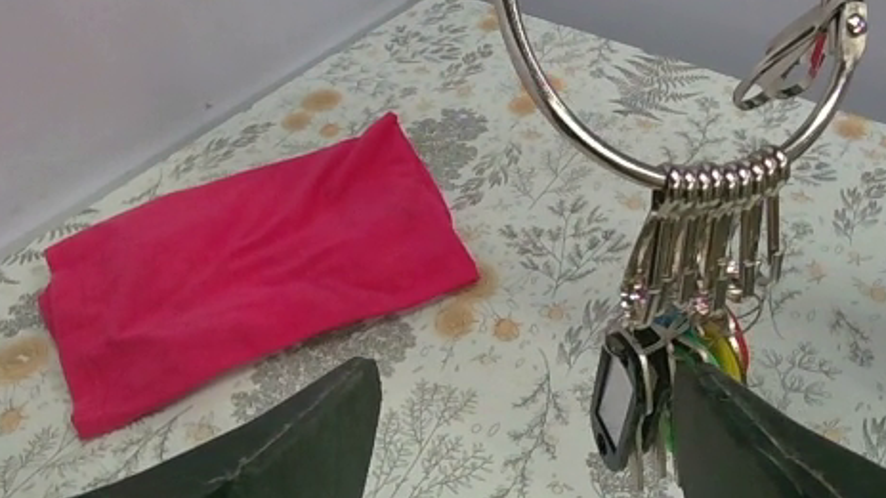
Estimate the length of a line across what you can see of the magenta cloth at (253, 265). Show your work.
Physical size ≈ 29.4 cm
Opposite edges: (58, 345), (438, 190)
Size in the image = √((438 - 58)² + (345 - 190)²) = 410 px
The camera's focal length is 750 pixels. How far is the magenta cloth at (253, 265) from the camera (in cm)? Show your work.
Distance = focal length · physical size / size in the image = 750 · 29.4 / 410 = 53.8 cm
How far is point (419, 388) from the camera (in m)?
0.498
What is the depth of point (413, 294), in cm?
54.3
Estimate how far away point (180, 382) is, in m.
0.486
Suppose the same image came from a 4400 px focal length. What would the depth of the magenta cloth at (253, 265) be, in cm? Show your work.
Distance = focal length · physical size / size in the image = 4400 · 29.4 / 410 = 315.5 cm
